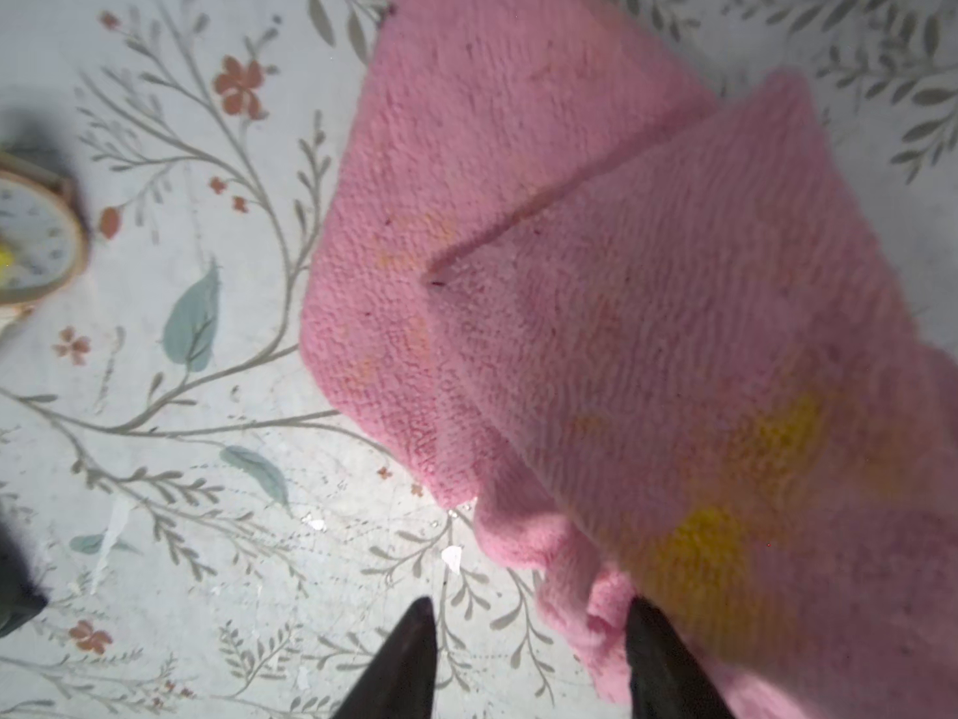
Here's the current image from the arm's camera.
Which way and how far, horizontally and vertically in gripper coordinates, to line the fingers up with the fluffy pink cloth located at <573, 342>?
right: 0.6 cm; up: 5.5 cm

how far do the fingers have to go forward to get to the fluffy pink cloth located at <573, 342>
1.6 cm

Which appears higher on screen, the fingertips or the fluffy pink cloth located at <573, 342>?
the fluffy pink cloth located at <573, 342>

